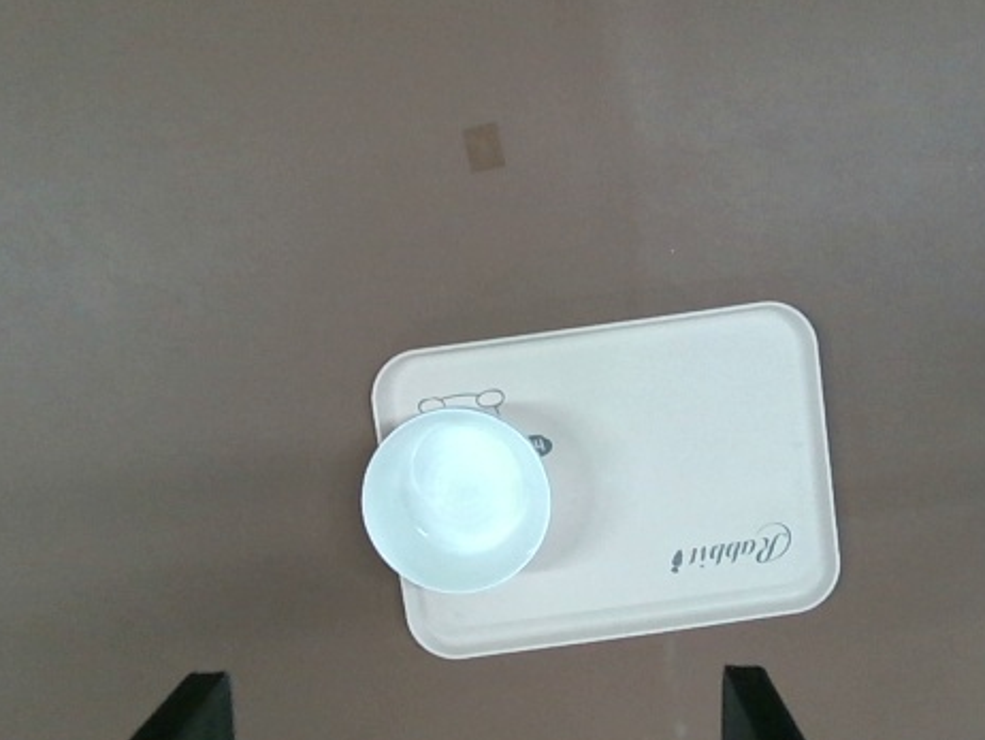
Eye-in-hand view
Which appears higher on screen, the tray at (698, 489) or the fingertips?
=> The tray at (698, 489)
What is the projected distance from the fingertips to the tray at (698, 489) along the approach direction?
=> 41 centimetres
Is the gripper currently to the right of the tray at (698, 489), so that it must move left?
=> Nope
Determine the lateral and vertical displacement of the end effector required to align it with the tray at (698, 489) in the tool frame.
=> Right 12 centimetres; down 6 centimetres
